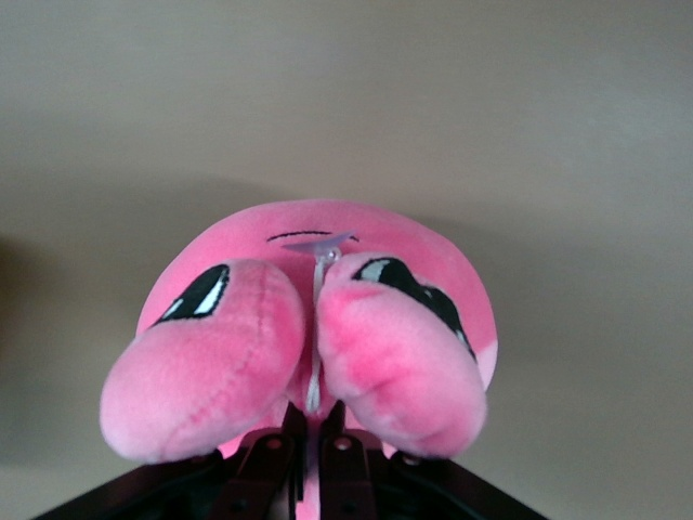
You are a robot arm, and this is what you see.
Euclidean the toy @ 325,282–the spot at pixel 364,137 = 21.8 centimetres.
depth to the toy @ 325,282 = 12.9 centimetres.
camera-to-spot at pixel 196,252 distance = 17.8 centimetres.
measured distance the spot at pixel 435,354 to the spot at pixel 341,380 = 2.7 centimetres.
